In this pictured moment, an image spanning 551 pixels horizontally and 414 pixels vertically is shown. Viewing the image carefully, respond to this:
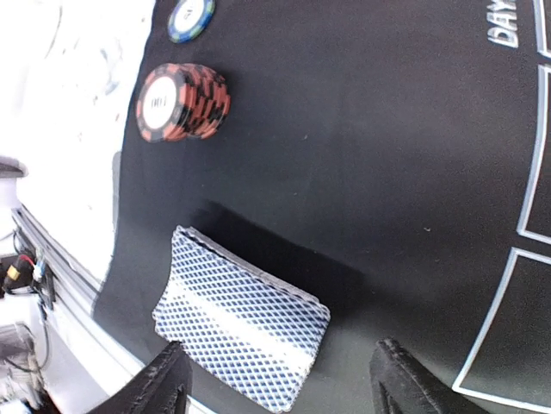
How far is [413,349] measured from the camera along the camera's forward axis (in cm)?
11.2

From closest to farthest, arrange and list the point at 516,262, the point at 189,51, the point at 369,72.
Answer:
the point at 516,262
the point at 369,72
the point at 189,51

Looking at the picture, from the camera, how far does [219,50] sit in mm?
153

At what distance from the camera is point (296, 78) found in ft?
0.43

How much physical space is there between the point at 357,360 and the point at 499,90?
136mm

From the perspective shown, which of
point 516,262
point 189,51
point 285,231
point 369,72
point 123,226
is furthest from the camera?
point 123,226

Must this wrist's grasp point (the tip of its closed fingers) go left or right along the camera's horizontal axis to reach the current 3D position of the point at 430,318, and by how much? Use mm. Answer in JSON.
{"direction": "right", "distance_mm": 65}

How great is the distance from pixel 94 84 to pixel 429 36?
0.926ft

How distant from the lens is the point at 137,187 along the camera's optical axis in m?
0.20

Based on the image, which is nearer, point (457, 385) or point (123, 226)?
point (457, 385)

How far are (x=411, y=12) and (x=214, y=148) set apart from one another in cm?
12.3

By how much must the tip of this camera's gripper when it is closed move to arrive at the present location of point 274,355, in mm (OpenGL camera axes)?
(-3, -14, -25)

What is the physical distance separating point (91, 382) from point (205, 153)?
0.38 meters

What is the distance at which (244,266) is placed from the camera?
0.13m

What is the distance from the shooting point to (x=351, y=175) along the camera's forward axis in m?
0.12

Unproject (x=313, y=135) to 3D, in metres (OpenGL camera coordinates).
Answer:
(0.017, 0.031, -0.129)

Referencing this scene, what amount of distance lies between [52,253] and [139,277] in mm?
237

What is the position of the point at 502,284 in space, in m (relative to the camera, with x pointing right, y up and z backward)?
(0.092, -0.032, -0.093)

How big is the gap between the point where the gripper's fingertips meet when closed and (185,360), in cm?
3.6

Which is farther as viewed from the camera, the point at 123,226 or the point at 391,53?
the point at 123,226

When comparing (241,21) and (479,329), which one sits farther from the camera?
(241,21)

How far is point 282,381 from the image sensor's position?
0.385ft

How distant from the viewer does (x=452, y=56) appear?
0.10m

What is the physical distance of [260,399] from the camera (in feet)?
0.39

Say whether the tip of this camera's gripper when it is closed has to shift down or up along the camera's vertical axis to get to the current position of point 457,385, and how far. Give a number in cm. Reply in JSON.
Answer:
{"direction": "down", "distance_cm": 3.1}

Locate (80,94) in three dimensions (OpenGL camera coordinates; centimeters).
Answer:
(-21.0, 11.8, -24.9)

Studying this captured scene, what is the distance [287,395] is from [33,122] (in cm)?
51.8
